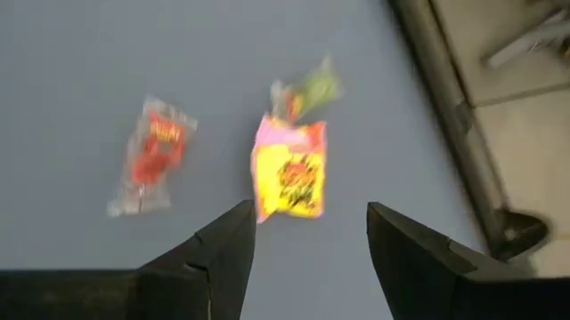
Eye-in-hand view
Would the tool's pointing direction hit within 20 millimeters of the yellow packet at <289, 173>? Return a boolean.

False

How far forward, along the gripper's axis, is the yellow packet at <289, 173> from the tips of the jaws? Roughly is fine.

4 inches

